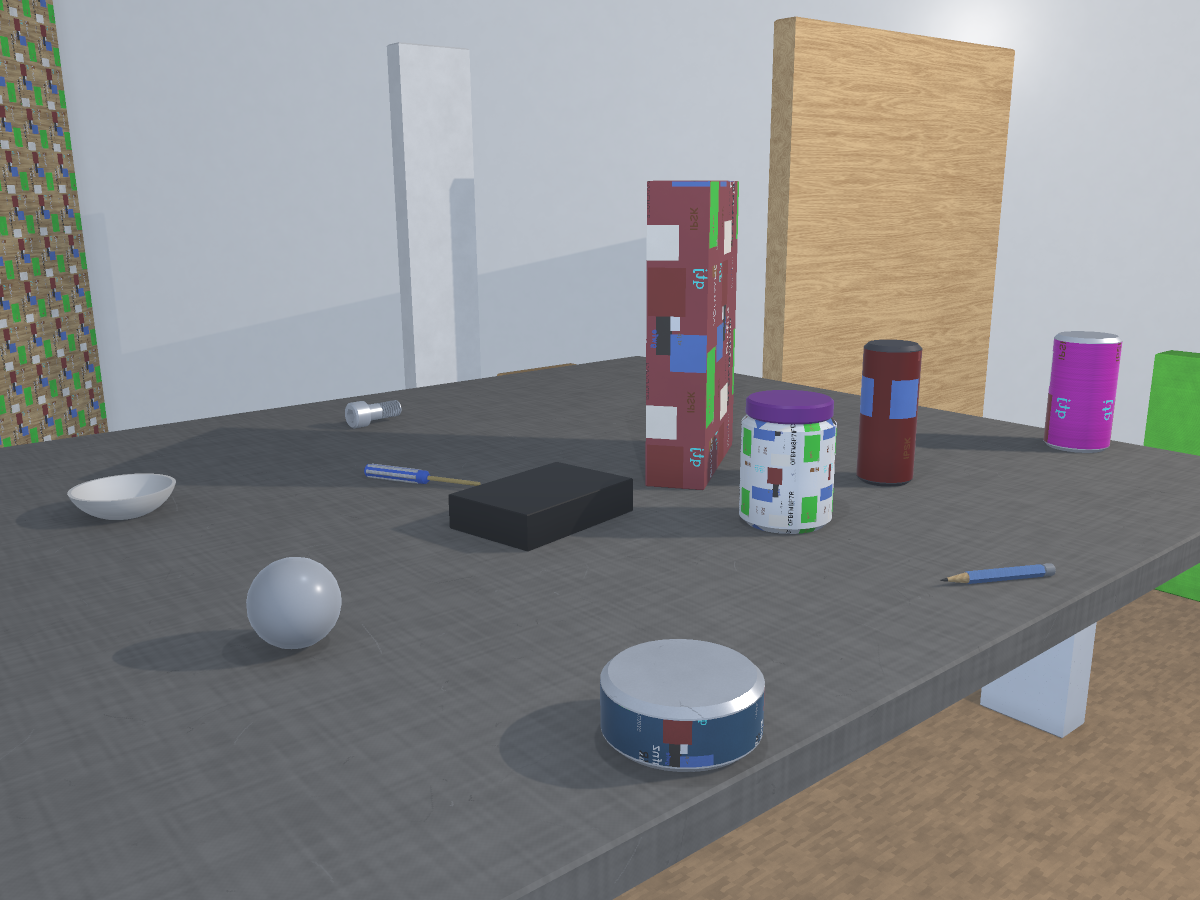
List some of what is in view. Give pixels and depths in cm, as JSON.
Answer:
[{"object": "ball", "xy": [293, 603], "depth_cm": 61.0}, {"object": "jar", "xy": [787, 461], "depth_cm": 82.3}]

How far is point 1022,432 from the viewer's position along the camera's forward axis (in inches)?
46.53

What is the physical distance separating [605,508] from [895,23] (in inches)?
140.50

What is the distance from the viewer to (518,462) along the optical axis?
1068 mm

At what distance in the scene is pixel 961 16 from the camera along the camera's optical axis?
12.513 feet

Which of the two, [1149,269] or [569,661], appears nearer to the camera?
[569,661]

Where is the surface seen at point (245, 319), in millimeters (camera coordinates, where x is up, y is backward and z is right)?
(555, -4354, -1507)

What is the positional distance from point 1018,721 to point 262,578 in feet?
7.01

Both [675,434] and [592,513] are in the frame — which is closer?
[592,513]

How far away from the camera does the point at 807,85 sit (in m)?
2.02

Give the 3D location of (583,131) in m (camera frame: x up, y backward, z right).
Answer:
(1.255, -4.038, -0.065)

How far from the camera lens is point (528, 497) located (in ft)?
2.77

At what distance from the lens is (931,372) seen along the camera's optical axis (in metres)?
2.50

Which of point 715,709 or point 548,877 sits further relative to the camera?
point 715,709

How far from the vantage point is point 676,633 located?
0.66 metres

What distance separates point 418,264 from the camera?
2666 millimetres

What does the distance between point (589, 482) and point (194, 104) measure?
3.92 meters

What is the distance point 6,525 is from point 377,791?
1.867 feet
